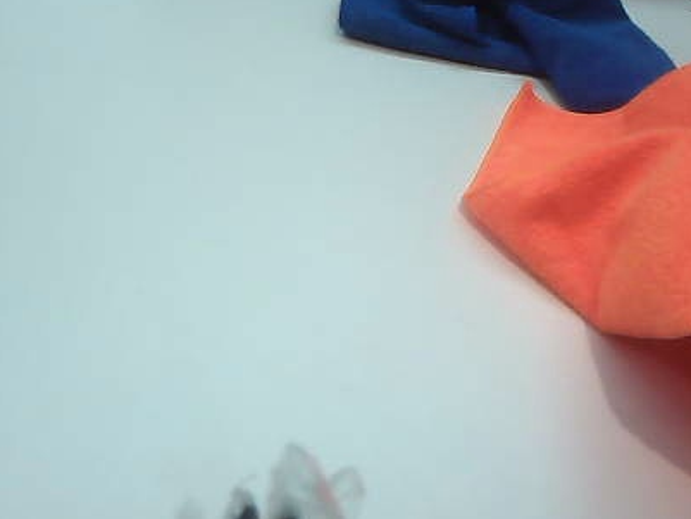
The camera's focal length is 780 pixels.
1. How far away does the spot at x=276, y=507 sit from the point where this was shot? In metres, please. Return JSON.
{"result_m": 0.256}
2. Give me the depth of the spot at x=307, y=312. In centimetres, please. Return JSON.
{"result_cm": 31.5}
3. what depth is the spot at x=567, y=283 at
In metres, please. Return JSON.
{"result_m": 0.336}
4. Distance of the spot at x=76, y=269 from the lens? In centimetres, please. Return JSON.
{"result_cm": 31.4}
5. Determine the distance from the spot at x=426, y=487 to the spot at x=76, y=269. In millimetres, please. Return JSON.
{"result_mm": 160}
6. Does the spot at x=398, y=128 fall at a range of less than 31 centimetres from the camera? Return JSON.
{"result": false}
